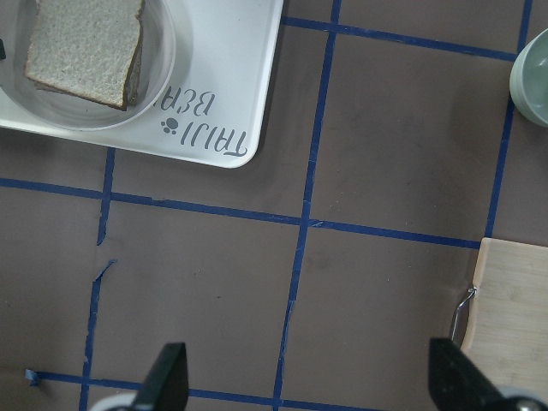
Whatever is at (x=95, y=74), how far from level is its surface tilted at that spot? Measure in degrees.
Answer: 3
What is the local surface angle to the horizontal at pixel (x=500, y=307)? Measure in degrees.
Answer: 1
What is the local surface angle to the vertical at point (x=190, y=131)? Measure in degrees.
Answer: 89
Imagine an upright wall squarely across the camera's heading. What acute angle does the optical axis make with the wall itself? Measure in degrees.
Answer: 5
